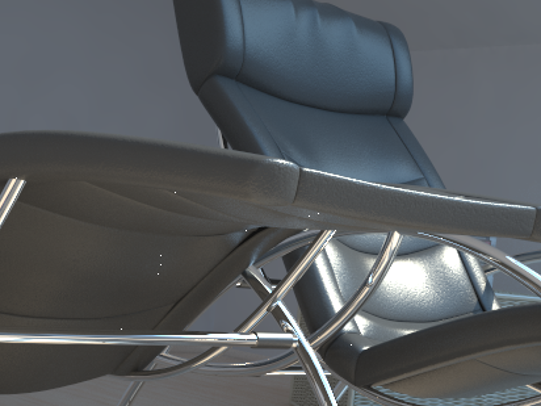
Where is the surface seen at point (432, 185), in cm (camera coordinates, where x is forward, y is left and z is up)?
(309, -43, 4)

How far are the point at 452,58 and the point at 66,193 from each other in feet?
11.8

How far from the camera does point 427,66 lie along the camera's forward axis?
5159mm

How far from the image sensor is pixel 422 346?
89.0 inches

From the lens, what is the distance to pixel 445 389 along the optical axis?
249cm

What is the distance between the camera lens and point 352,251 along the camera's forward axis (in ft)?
8.99

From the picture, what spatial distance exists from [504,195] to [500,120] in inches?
12.3

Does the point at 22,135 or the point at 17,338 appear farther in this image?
the point at 17,338

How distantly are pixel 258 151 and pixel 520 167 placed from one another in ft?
7.58

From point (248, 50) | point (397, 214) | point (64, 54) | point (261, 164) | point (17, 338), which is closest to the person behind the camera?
point (261, 164)

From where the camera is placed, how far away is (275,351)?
18.6 ft

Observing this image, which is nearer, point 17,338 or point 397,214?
point 397,214

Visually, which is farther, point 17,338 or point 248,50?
point 248,50

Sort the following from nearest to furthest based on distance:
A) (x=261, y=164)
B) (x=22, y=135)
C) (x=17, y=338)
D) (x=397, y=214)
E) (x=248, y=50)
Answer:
1. (x=261, y=164)
2. (x=397, y=214)
3. (x=22, y=135)
4. (x=17, y=338)
5. (x=248, y=50)

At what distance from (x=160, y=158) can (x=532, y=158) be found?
11.6 feet

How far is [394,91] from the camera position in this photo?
3226 millimetres

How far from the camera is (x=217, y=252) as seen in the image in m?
2.12

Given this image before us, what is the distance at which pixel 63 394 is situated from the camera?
401 cm

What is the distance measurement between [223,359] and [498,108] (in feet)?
6.15

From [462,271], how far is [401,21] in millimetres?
2322

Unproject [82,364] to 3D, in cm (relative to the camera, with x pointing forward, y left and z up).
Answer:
(227, 37, -32)

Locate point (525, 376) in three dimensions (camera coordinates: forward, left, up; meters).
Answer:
(2.44, -0.54, -0.37)

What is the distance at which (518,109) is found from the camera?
15.7ft
